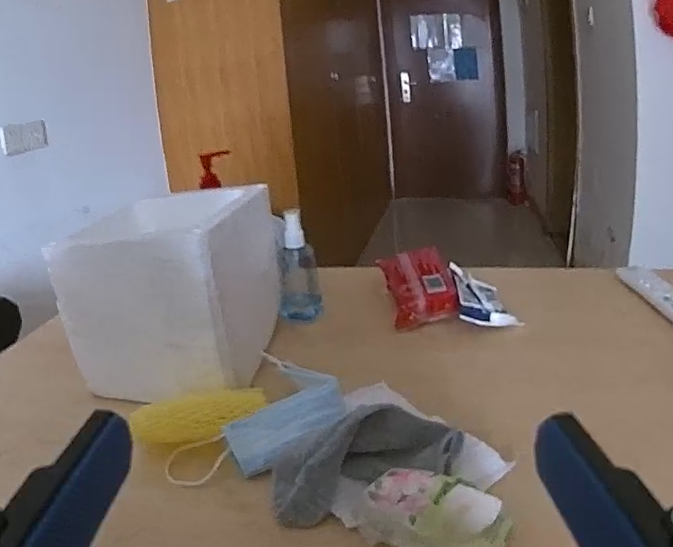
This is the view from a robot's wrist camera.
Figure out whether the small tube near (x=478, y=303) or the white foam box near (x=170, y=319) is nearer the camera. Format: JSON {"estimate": "white foam box"}
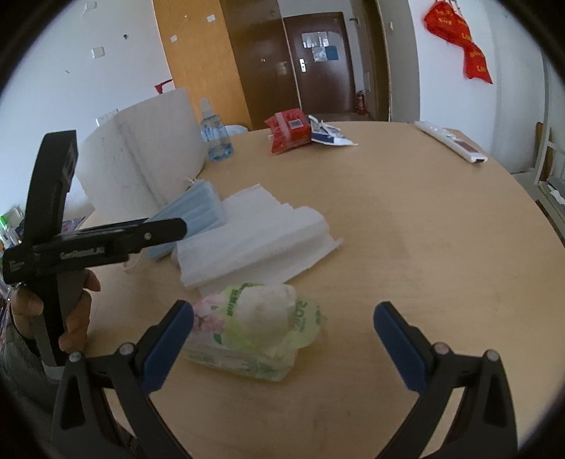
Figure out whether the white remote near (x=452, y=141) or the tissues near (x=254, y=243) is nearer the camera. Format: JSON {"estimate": "tissues"}
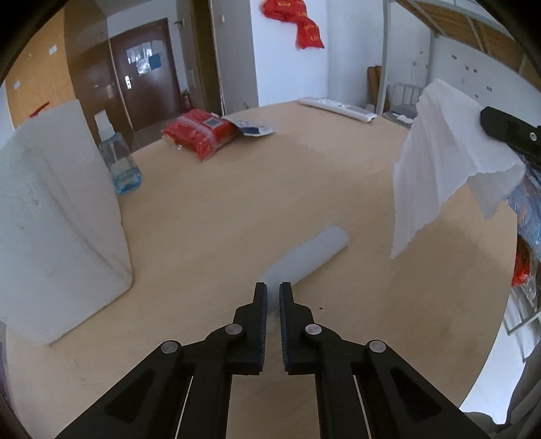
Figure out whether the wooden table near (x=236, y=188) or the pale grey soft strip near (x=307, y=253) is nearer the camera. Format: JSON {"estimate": "pale grey soft strip"}
